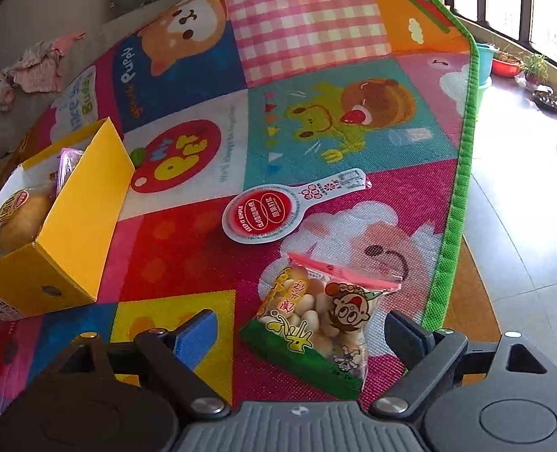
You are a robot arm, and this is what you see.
[request] For this image, determine the depth of the spot at pixel (175,102). Reply in plain English.
[reply] Relative to the camera, the spot at pixel (175,102) sits at a depth of 39.8 cm.
[request] Length of the straight line joining the spot at pixel (415,275) and the spot at pixel (175,102)? Reply in plain English.
[reply] The spot at pixel (415,275) and the spot at pixel (175,102) sit about 37.8 cm from each other.
[request] What's the range from the camera to the spot at pixel (415,275)? Reply in plain English.
[reply] The spot at pixel (415,275) appears at a camera distance of 17.9 cm.
[request] Depth of the spot at pixel (123,288) from the viewer? Reply in plain English.
[reply] The distance between the lens and the spot at pixel (123,288) is 22.5 cm.
